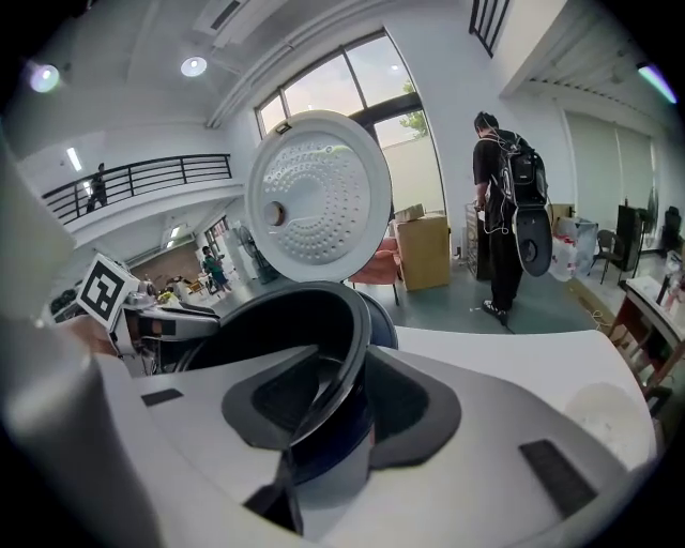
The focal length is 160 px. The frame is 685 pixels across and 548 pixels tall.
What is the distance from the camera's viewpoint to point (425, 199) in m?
2.435

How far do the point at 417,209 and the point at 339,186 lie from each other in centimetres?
148.3

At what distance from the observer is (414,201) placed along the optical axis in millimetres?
2531

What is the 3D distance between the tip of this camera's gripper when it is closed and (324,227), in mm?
179

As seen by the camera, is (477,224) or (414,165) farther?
(414,165)

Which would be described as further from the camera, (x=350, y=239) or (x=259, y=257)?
(x=259, y=257)

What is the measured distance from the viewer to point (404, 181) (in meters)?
2.466

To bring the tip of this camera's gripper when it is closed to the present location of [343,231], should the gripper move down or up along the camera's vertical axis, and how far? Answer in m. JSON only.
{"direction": "up", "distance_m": 0.108}

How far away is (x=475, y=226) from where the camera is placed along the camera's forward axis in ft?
4.606

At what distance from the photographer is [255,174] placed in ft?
0.799

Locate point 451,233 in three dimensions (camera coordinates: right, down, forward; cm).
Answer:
(165.6, -54.9, 222.4)

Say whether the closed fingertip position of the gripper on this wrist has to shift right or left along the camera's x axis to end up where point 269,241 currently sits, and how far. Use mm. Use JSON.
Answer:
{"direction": "left", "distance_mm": 136}

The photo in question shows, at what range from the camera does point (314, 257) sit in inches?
10.44

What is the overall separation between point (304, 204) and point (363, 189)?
0.325ft

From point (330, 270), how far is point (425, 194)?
9.301 feet

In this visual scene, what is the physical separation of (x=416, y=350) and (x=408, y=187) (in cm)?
282.2

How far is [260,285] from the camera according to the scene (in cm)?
375.0

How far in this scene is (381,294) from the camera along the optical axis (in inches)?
75.23

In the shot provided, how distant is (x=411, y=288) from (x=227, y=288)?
15.202 ft

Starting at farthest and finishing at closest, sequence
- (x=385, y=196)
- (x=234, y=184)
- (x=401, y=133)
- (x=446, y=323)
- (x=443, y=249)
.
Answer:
(x=234, y=184), (x=401, y=133), (x=443, y=249), (x=446, y=323), (x=385, y=196)

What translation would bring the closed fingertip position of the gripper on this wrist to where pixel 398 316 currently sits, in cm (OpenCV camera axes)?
(53.2, 40.5, 138.8)

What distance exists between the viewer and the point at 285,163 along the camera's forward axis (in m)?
0.225

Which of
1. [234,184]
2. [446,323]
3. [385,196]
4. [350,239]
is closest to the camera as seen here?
[385,196]

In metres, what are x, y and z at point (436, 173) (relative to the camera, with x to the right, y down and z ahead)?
(1.470, -1.530, 2.177)

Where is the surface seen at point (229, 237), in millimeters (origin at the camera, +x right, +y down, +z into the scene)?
(-3375, -943, 4130)

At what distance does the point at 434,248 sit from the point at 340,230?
160.4 cm

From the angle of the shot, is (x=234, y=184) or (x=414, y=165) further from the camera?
(x=234, y=184)
